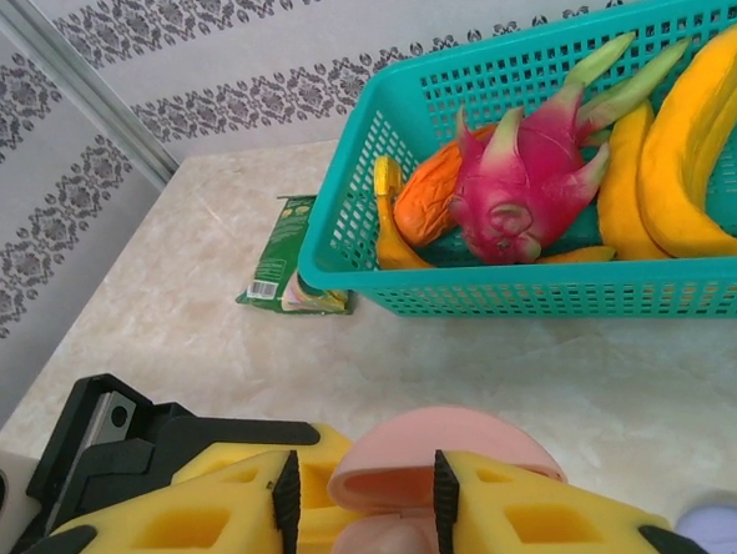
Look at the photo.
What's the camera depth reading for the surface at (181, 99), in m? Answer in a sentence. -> The surface at (181, 99) is at a depth of 0.676 metres.
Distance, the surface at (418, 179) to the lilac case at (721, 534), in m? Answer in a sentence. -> Measured in 3D, the distance from the surface at (418, 179) to the lilac case at (721, 534) is 0.316 metres.
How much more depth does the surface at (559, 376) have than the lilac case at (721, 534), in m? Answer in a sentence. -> Relative to the camera, the surface at (559, 376) is deeper than the lilac case at (721, 534) by 0.101 metres.
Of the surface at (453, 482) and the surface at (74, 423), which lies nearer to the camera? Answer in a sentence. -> Weighing the surface at (453, 482) against the surface at (74, 423) for camera distance, the nearer is the surface at (453, 482).
